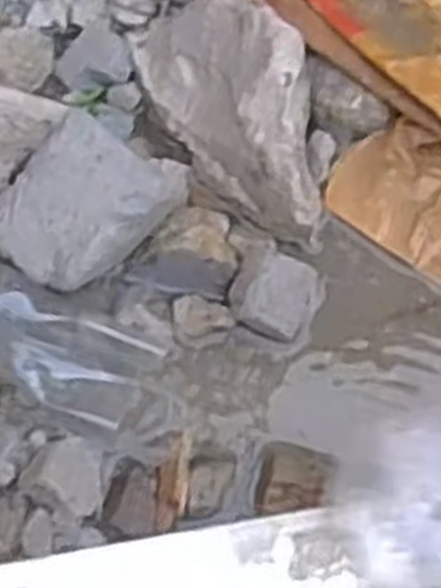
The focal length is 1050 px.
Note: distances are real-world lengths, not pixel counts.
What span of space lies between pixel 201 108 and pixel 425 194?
163 millimetres

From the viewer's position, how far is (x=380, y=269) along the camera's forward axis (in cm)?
69.4

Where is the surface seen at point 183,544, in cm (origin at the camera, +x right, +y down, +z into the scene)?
(-1.1, 7.3, 31.7)

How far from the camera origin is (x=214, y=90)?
0.689 meters

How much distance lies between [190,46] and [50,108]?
0.339 ft

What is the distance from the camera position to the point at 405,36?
0.708 metres

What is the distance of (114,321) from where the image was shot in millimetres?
662

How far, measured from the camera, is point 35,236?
0.642 m

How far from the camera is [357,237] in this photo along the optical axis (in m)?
0.700

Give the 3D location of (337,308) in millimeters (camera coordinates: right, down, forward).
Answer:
(76, 9, 682)

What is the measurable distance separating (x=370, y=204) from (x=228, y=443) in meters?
0.189

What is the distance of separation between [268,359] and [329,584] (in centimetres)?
35.0

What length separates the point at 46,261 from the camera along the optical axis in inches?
25.15

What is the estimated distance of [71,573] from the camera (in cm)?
31.3

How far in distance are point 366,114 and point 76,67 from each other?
0.207m

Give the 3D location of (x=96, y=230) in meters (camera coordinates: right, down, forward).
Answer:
(-0.075, -0.039, 0.637)

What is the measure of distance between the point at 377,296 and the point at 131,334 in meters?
0.163

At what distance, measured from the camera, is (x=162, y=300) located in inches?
26.59
